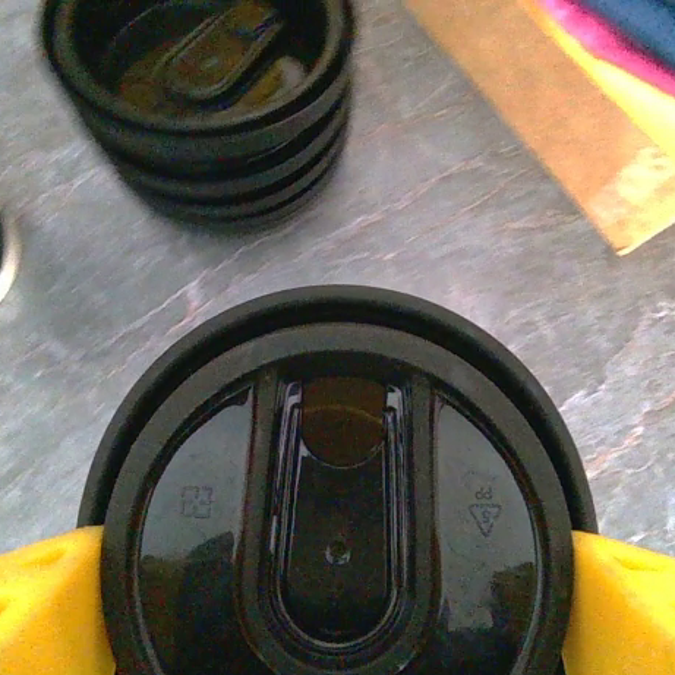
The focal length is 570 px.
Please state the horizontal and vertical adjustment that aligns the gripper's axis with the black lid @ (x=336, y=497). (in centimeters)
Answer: left: 0.1, then up: 1.3
